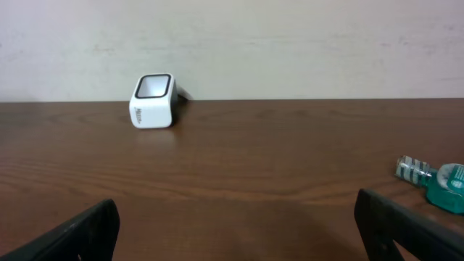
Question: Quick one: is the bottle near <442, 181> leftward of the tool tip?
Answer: No

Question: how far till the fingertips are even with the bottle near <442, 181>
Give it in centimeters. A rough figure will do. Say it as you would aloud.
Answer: Sixteen centimetres

